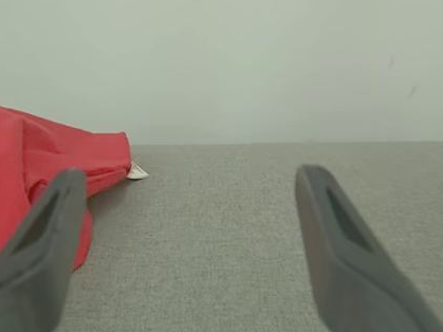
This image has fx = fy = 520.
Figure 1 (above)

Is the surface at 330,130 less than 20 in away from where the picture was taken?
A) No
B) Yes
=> A
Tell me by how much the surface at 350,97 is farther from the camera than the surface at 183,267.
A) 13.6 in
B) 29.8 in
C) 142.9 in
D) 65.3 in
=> A
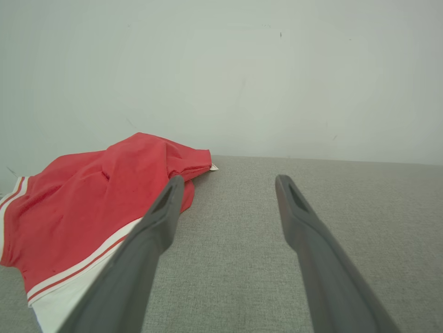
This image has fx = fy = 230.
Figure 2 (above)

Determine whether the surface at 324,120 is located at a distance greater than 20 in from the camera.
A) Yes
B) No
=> A
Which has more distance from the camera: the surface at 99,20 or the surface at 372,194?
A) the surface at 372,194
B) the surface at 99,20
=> B
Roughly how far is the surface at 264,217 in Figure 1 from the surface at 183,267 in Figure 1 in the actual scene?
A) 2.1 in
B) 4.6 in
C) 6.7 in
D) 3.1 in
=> D
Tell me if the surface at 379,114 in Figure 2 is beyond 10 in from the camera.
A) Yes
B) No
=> A
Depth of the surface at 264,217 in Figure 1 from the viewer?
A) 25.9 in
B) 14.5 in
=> B
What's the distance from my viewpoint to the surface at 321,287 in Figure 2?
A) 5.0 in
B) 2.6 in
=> B
